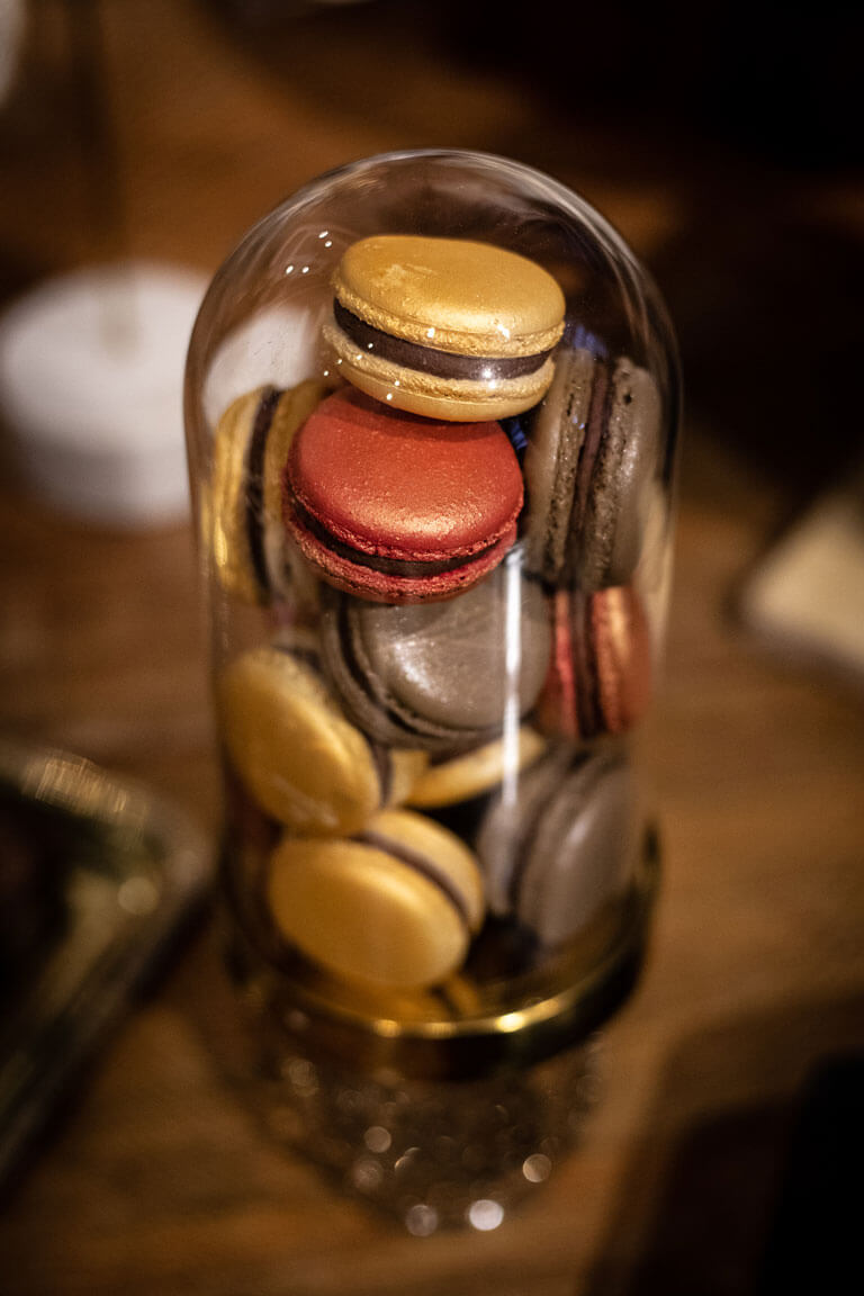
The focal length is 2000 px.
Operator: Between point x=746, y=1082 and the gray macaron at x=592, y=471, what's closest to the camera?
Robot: I'd say the gray macaron at x=592, y=471.
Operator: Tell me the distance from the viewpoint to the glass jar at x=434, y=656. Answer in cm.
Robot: About 39.6 cm.
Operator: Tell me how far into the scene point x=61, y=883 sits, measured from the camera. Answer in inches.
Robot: 22.0 in, roughly.
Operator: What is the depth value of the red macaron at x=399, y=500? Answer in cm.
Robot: Around 37.2 cm.
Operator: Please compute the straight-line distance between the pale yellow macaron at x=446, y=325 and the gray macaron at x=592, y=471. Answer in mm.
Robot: Straight line: 43 mm.
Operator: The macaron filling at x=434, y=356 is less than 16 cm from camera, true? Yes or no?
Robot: No
